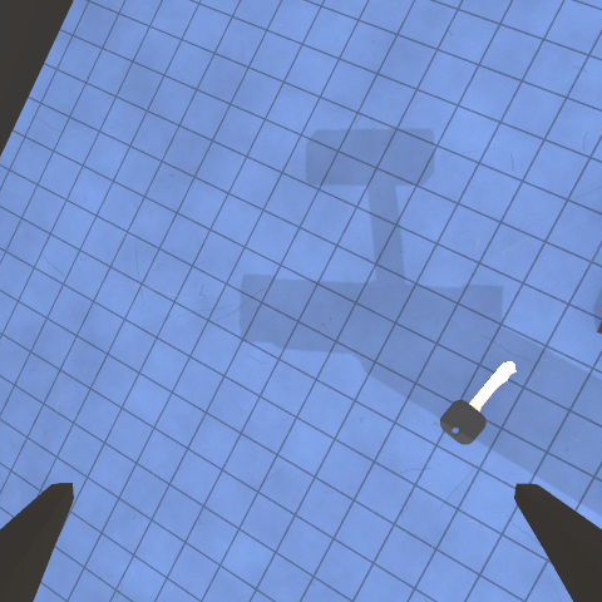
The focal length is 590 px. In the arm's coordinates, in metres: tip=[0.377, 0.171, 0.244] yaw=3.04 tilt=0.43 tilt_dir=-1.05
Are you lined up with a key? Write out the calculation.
Key: at (470, 410)
Going straight down, the gripper lands at: (365, 395)
Error right in the image ~ 0.059 m
Error up in the image ~ -0.007 m
Image right, in the arm's axes = (cos(yaw), sin(yaw)) = (cos(3.04), sin(3.04)) = (-0.995, 0.101)
Image up, in the arm's axes = (-sin(yaw), cos(yaw)) = (-0.101, -0.995)
Move = error right * image right + error up * image up = 0.059 * (-0.995, 0.101) + (-0.007) * (-0.101, -0.995) = (-0.058, 0.013) m
Goal = tip + move = (0.377, 0.171) + (-0.058, 0.013) = (0.319, 0.184) m
Distance to move = sqrt((-0.058)**2 + 0.013**2) = 0.059 m
Lined up (within 0.02 m)? 0.059 >= 0.02, so no
